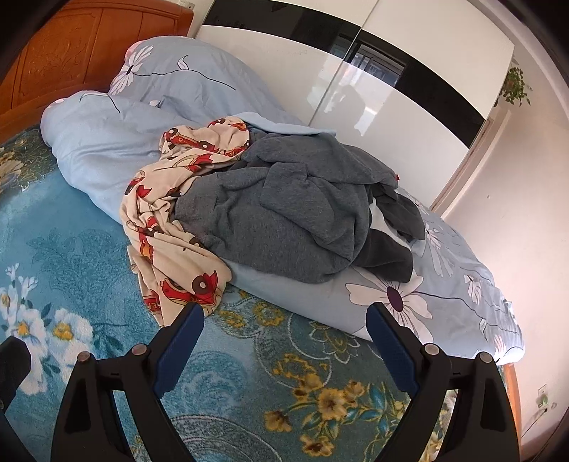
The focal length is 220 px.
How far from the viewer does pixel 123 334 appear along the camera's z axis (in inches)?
7.01

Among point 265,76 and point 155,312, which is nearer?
point 155,312

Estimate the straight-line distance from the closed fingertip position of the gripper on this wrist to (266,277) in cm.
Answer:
14.1

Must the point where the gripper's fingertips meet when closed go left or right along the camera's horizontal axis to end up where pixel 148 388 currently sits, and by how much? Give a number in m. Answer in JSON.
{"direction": "left", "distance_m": 0.044}

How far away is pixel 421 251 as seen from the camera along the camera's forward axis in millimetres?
430

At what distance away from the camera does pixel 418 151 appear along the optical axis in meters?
1.06

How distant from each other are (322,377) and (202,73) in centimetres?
80.2

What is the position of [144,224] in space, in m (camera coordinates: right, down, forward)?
(-0.187, -0.025, 0.251)

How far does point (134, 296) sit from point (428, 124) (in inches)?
58.41

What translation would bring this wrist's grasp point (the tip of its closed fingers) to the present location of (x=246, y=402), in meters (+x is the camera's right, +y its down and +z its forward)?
(-0.040, 0.132, 0.053)

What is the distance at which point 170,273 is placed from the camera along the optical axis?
0.773 ft

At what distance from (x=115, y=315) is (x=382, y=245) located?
0.39m

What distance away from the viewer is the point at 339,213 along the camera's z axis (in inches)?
11.18

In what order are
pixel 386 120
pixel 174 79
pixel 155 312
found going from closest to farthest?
pixel 155 312, pixel 174 79, pixel 386 120

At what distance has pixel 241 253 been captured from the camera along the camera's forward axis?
26.6cm

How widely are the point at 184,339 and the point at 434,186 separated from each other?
1529mm

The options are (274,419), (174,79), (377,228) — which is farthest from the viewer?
(174,79)

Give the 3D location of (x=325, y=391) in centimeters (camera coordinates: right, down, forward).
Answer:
(5.3, 18.2, 21.8)

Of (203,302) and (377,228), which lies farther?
(377,228)

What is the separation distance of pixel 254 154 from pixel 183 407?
14.49 inches

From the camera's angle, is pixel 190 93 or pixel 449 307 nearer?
pixel 449 307

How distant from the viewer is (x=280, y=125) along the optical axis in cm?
40.4

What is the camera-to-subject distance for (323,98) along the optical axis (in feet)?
3.50

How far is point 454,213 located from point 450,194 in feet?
0.84

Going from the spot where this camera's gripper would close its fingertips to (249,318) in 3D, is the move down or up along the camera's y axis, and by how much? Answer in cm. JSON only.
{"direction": "down", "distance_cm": 6.0}

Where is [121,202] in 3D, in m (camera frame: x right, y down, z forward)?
(-0.248, -0.062, 0.263)

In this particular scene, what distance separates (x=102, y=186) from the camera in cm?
26.5
